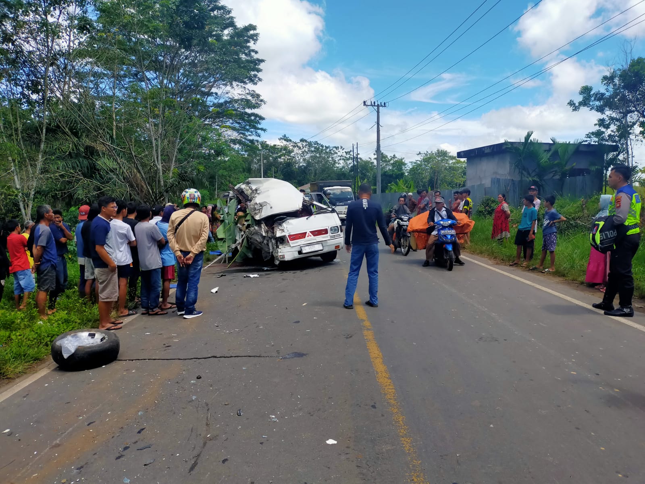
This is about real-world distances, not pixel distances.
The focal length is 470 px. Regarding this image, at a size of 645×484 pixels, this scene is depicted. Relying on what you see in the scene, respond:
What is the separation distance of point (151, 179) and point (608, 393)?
625 inches

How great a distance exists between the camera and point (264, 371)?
4.65 metres

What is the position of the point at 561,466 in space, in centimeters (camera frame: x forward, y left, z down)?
(296, -150, 141)

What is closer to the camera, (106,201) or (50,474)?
(50,474)

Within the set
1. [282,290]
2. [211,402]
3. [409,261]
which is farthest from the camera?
[409,261]

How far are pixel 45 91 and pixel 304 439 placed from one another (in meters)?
14.0

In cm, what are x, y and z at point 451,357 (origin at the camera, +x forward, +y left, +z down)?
(489, -134, 120)

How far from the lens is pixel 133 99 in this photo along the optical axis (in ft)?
54.5

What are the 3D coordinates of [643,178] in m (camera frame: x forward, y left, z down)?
(15.81, -10.79, -2.12)

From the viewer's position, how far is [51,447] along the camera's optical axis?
340cm

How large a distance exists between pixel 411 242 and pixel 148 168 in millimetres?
10134

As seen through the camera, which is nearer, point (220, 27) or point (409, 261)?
point (409, 261)

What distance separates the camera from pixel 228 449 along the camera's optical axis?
3.24 m

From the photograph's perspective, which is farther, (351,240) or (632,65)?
(632,65)

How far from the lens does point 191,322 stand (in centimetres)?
678

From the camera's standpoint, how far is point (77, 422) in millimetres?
3775

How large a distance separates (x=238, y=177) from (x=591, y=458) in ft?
103

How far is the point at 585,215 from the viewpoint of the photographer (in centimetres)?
1526

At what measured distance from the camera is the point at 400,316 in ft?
21.6

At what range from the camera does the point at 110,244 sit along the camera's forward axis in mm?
6602

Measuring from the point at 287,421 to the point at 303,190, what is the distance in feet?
38.6

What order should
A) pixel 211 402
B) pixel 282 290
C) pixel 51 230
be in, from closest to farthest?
pixel 211 402, pixel 51 230, pixel 282 290

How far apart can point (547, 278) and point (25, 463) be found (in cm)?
910
